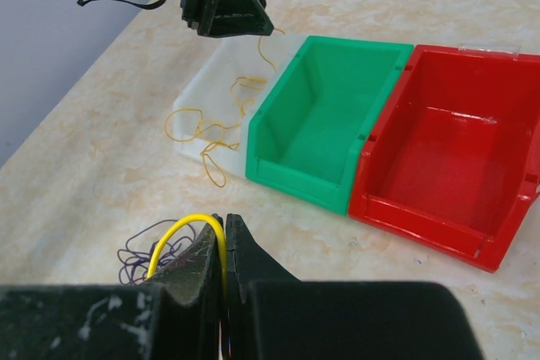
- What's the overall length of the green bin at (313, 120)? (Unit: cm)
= 18.4
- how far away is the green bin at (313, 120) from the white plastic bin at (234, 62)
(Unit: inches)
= 5.6
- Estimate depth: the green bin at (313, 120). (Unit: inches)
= 17.1
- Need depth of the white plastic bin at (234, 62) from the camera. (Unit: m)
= 0.483
